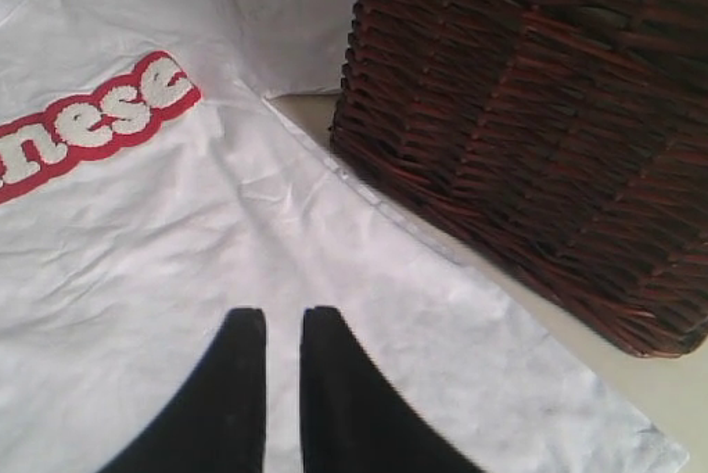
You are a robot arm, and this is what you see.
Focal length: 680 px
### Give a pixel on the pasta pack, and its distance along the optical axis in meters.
I can't find the pasta pack in this picture.

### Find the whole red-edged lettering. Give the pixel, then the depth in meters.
(6, 146), 0.506m

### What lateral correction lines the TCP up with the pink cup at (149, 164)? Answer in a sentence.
This photo doesn't show any pink cup.

